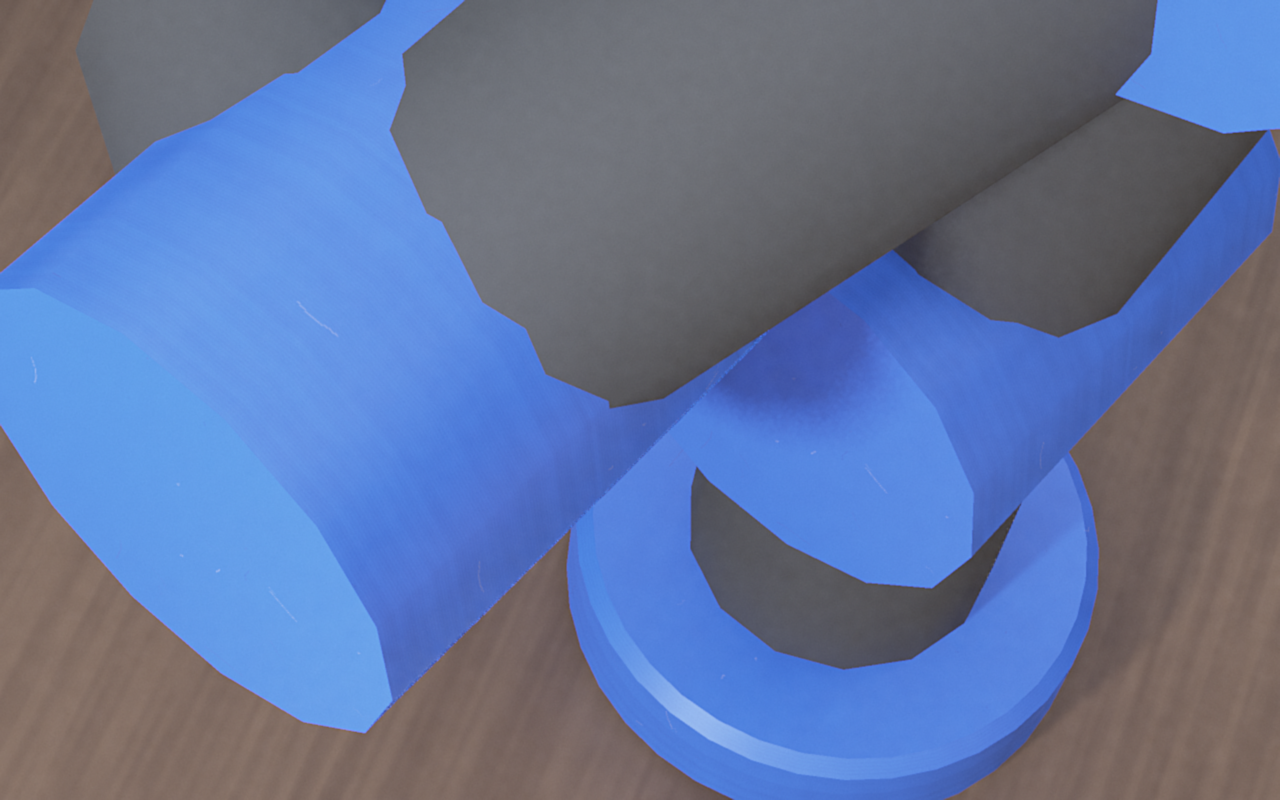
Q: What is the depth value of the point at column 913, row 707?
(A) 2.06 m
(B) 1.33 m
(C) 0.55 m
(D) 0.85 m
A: (D) 0.85 m
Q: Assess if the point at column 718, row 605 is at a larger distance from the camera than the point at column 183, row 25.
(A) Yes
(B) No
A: (A) Yes
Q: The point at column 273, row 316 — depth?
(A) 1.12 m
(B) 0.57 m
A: (B) 0.57 m
